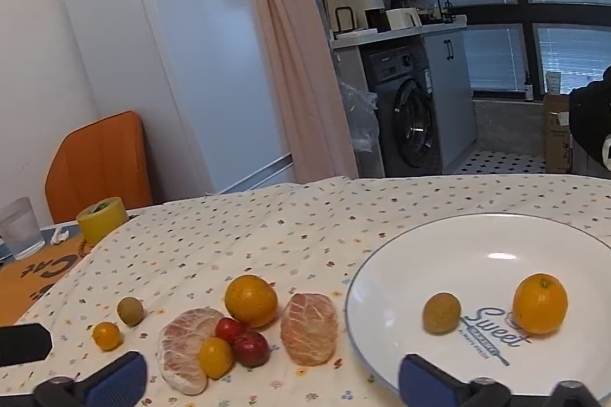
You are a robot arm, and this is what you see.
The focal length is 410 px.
State whether the white plate at (477, 257) lies to the right or left of the yellow tape roll as seen in the image. Return JSON.
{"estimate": "right"}
Which way, left or right, should the white plate at (477, 257) be dragged across the image to reach the orange citrus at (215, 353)? Return JSON.
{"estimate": "left"}
When the small orange at (541, 296) is moved to the orange citrus, does it go right or left in the photo? Return JSON.
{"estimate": "left"}
Against the orange citrus, is the white plate at (477, 257) down or up in the picture? Return JSON.
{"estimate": "up"}
The orange citrus is the goal; which way does the yellow tape roll move relative to the camera: farther or closer? Return JSON.
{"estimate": "closer"}
Quick check: is the orange citrus less than 4 centimeters wide? Return JSON.
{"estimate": true}
With respect to the picture, does the orange citrus head down or up to reach the yellow tape roll? Return JSON.
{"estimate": "up"}
With respect to the camera, is the small orange at (541, 296) moved farther or closer when it's brought to the yellow tape roll? Return JSON.
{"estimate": "farther"}
